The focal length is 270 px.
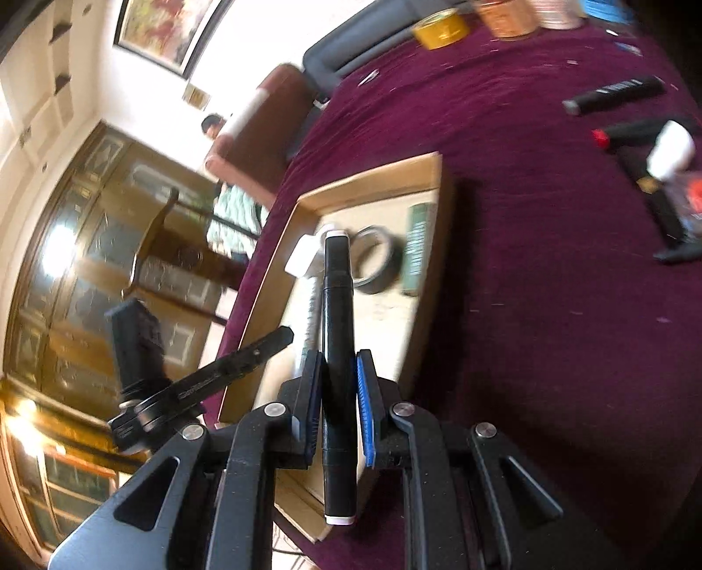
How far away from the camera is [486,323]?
148mm

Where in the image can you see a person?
[213, 125]

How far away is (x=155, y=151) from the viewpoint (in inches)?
94.17

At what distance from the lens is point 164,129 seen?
2.13 meters

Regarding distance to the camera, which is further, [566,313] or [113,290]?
[113,290]

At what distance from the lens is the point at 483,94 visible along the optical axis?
8.29 inches

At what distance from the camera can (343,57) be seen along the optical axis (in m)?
1.08

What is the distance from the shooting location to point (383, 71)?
428 millimetres

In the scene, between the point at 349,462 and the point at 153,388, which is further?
the point at 153,388

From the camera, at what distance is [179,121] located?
201.4 centimetres

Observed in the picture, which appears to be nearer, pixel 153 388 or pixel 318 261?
pixel 153 388

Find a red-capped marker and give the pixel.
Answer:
[627, 131]

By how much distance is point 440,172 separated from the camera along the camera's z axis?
17.3 cm

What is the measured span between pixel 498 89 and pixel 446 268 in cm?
22.6

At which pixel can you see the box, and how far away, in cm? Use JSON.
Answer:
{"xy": [432, 228], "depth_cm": 16.0}

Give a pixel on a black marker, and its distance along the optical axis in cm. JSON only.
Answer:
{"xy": [336, 307], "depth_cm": 13.0}

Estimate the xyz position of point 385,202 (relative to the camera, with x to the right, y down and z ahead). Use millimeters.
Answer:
(48, -86, 259)

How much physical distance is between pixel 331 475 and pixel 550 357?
0.13 m

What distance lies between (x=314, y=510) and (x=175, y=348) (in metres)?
2.98

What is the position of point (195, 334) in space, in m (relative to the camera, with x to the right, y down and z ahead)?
(-1.566, 0.513, 2.659)

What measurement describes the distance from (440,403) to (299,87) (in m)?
1.84
